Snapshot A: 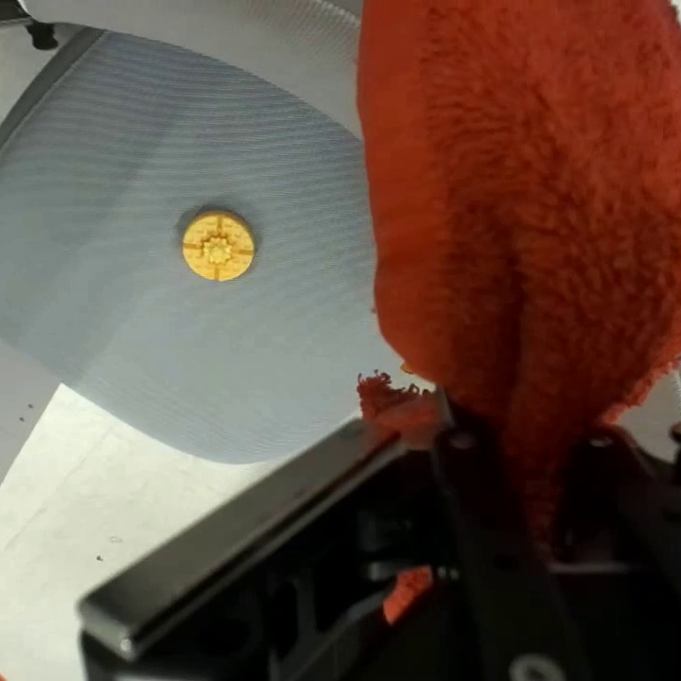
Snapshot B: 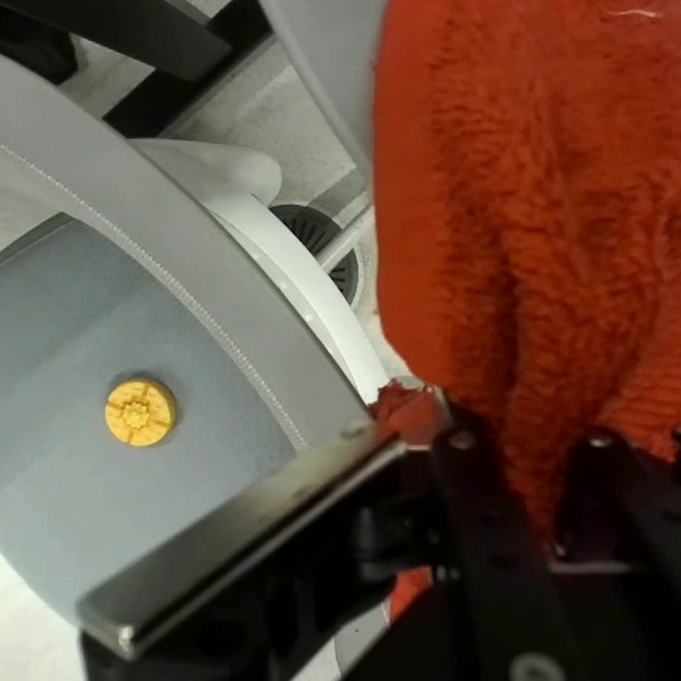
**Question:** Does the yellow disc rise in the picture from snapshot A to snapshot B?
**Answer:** no

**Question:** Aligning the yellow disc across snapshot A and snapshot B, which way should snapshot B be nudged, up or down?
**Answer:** up

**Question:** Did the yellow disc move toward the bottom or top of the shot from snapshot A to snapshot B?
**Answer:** bottom

